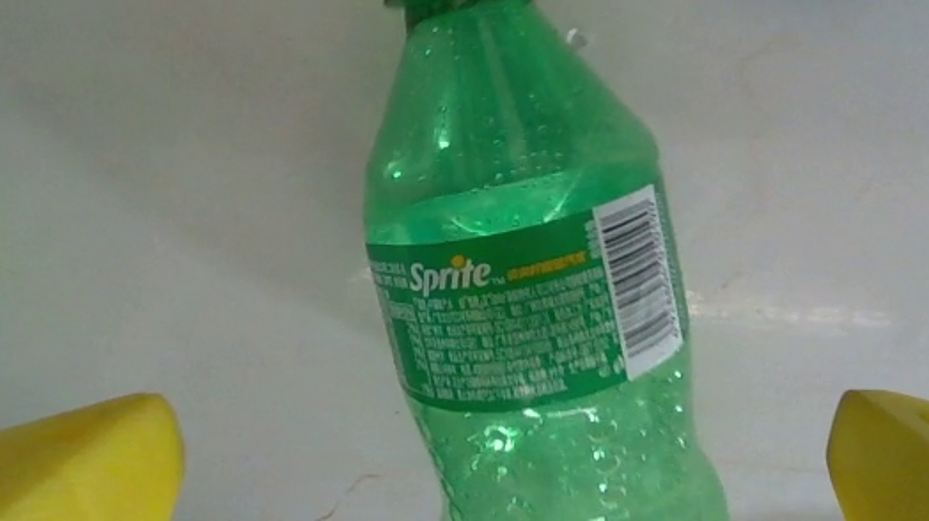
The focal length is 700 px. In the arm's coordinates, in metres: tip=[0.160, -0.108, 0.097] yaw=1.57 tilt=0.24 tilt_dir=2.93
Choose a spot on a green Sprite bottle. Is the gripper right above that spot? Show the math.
Green Sprite bottle: pixel (527, 312)
Where the gripper would land: (495, 348)
Gap right in the image ≈ 0.006 m
Gap up in the image ≈ 0.006 m
Image right, in the arm's axes = (cos(yaw), sin(yaw)) = (cos(1.57), sin(1.57)) = (0.001, 1.000)
Image up, in the arm's axes = (-sin(yaw), cos(yaw)) = (-1.000, 0.001)
Move = gap right × image right + gap up × image up = 0.006 × (0.001, 1.000) + 0.006 × (-1.000, 0.001) = (-0.006, 0.006) m
Goal = tip + move = (0.160, -0.108) + (-0.006, 0.006) = (0.154, -0.102) m
Distance to move = √((-0.006)² + 0.006²) = 0.008 m
Lined up (within 0.02 m)? 0.008 < 0.02, so yes
